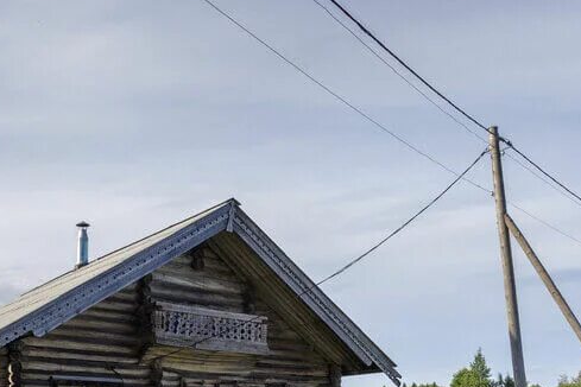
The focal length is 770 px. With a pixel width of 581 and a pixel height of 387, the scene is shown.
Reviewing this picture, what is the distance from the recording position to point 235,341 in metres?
16.2

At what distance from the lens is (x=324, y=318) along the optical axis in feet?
58.7

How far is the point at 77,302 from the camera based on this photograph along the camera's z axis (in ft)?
43.6

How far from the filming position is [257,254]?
16931 mm

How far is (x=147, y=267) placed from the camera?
48.4 feet

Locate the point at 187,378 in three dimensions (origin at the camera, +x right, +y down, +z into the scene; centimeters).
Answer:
(-223, 401, 1602)

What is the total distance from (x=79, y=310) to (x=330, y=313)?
675 centimetres

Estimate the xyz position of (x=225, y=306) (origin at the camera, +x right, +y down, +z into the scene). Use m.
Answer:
(-1.49, 2.61, 17.12)

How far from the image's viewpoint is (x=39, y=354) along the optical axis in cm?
1357

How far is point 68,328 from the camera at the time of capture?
1417 cm

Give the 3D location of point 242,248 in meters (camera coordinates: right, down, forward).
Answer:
(-1.08, 1.28, 17.06)

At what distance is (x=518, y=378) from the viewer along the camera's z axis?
54.6ft

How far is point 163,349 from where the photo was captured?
15.3 meters
